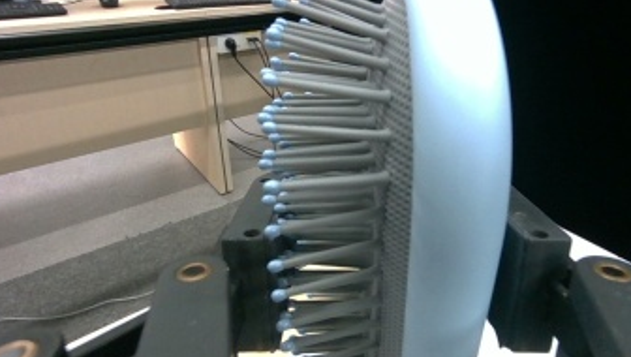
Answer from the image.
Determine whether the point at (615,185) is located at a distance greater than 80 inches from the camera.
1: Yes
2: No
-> 2
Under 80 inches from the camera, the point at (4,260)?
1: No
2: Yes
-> 2
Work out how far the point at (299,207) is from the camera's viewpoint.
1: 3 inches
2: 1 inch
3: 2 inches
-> 1
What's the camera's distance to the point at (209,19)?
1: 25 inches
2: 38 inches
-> 2
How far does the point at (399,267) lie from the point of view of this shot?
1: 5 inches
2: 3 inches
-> 2
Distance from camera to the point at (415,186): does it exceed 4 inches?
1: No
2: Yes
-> 1
